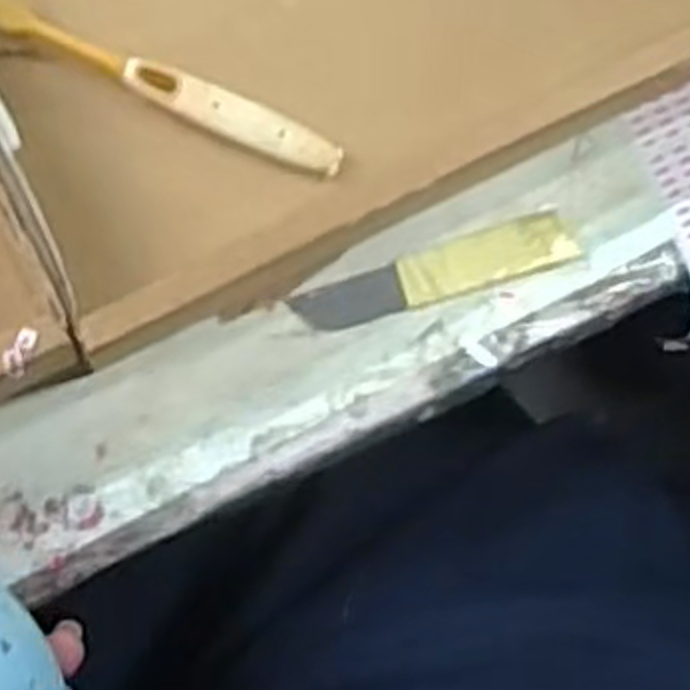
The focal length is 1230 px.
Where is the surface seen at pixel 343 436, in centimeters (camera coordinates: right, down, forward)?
(-0.1, 3.3, 44.2)

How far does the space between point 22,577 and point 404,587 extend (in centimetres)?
17.5

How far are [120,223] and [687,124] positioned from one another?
8.60 inches

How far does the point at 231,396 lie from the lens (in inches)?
17.21

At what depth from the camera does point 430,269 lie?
44.5 cm

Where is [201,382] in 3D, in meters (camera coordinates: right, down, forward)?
(-0.051, 0.014, 0.436)

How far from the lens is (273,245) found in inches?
15.48

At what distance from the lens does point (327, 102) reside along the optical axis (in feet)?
1.463

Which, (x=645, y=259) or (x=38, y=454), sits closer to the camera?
(x=38, y=454)

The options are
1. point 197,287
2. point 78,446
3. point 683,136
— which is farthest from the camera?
point 683,136

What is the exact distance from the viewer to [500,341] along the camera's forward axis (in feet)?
1.490

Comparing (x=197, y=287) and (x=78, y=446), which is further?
(x=78, y=446)

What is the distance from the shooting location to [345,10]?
452 millimetres

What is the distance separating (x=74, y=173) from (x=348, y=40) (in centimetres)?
11.0

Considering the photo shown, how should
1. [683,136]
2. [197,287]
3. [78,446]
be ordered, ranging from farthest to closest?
[683,136] > [78,446] > [197,287]

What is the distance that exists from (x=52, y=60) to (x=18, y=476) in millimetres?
145

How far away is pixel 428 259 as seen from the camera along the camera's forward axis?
0.447 meters

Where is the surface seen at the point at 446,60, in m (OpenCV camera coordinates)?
(0.037, -0.103, 0.453)

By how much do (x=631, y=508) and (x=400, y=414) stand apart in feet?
0.590

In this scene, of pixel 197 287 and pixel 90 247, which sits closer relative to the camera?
pixel 197 287

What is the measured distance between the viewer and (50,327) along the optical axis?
0.372 m

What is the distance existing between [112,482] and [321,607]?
13.1 centimetres

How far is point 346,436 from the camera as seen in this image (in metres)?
0.442
